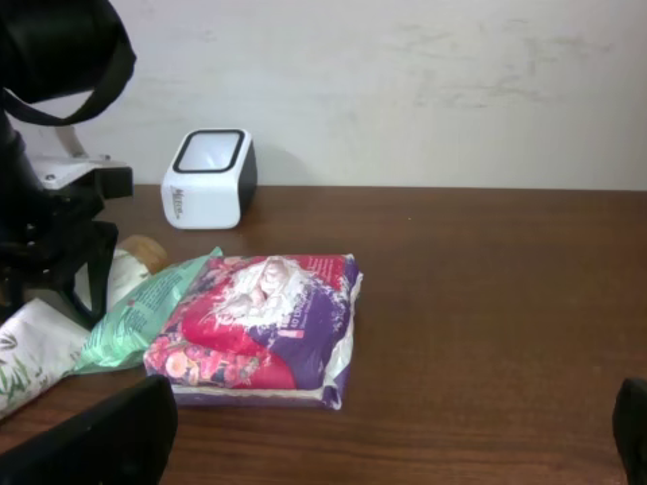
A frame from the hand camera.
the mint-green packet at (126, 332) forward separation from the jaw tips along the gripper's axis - 0.17 metres
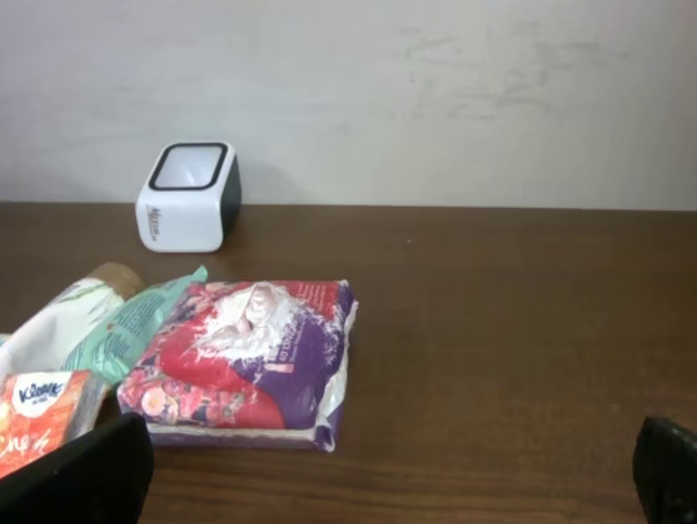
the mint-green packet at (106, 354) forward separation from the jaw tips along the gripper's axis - 0.18 metres
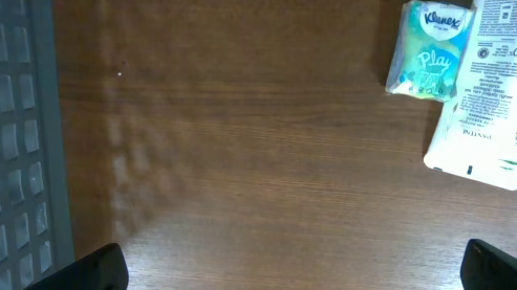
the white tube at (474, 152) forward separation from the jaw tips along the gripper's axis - 0.17 metres
